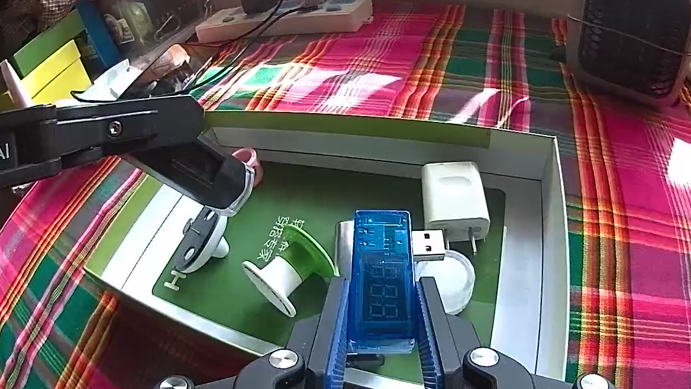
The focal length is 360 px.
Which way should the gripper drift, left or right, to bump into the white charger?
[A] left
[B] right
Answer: B
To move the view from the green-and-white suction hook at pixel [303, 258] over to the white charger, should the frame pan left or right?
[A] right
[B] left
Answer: A
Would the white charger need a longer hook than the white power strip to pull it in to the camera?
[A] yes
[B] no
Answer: B
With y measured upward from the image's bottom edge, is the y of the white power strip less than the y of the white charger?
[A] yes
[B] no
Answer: B
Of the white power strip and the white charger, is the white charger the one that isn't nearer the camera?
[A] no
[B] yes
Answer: A
